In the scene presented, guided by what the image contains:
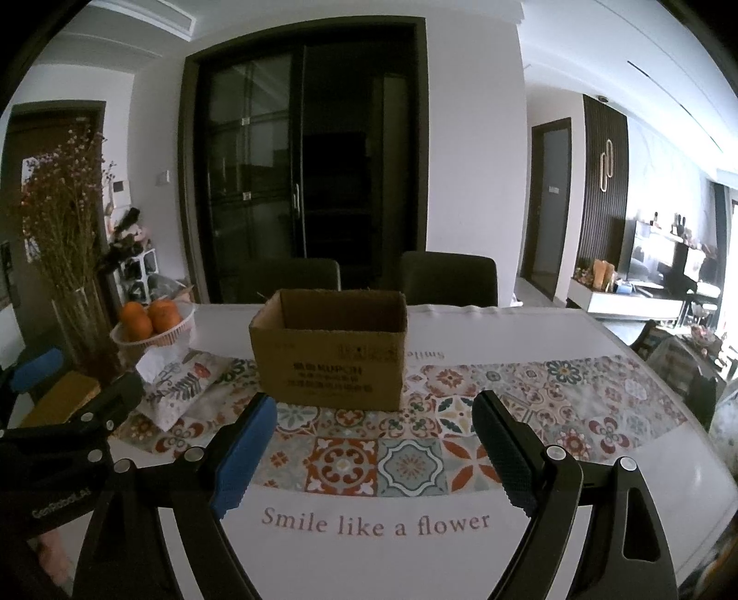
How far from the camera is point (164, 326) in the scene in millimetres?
524

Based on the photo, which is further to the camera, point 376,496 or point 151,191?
point 151,191

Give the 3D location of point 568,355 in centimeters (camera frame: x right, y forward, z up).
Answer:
(47.3, 56.9, -9.0)

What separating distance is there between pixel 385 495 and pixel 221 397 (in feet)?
1.113

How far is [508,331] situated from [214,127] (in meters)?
1.980

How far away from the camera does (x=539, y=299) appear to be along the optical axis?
2.817m

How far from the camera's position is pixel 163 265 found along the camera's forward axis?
1616 mm

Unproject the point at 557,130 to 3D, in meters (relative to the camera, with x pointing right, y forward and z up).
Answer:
(2.133, 2.231, 2.163)

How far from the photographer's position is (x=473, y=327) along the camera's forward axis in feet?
2.299

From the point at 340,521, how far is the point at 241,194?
181.5 cm

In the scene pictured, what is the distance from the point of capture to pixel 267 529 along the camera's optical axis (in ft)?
0.820

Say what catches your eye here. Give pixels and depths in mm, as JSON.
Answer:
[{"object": "patterned table runner", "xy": [415, 466], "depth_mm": 346}]

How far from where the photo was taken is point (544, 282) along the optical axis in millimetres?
3004

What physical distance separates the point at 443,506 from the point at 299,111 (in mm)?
1851

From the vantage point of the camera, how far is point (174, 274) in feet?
5.422

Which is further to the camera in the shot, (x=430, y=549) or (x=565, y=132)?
(x=565, y=132)

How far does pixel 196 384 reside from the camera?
1.415ft
